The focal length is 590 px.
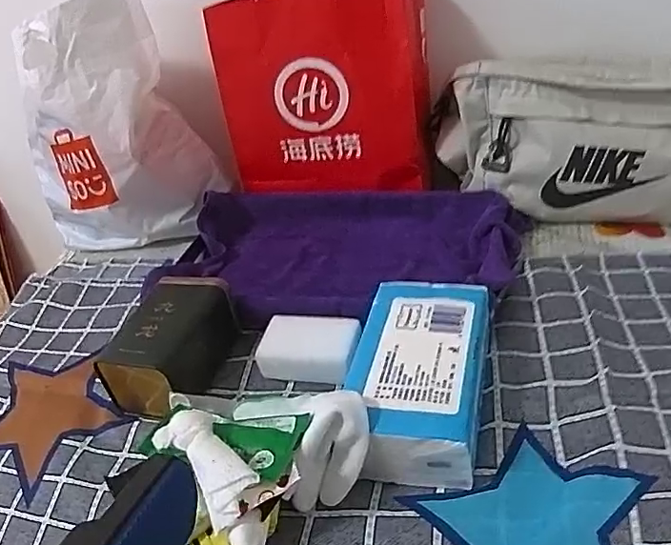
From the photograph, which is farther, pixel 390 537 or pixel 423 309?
pixel 423 309

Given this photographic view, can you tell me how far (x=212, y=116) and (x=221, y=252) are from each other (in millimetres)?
252

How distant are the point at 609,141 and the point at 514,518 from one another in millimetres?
419

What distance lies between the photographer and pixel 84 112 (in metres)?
0.60

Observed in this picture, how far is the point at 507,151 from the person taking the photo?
61.5 centimetres

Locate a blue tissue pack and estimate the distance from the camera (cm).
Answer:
(423, 378), 38.5 cm

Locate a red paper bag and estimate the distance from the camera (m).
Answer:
(325, 91), 0.629 m

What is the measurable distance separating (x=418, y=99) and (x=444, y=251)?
0.18 meters

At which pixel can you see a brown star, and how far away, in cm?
(38, 412), 50.1 cm

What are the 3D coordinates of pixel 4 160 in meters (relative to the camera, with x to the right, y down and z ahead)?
(-0.598, -0.198, 0.916)

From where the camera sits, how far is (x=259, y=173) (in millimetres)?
711

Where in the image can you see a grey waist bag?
(596, 141)

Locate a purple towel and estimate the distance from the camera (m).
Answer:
(348,244), 0.649 m

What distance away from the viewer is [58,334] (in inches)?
23.88

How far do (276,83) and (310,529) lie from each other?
47.0cm

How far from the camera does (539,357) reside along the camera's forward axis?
457 mm

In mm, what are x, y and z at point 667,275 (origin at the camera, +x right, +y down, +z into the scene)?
(329, 2, 520)

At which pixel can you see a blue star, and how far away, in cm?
(529, 531), 32.6 cm

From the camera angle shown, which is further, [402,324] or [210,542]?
[402,324]

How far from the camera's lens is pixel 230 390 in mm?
491

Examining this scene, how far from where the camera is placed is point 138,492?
0.306ft

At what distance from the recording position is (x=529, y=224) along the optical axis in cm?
63.3
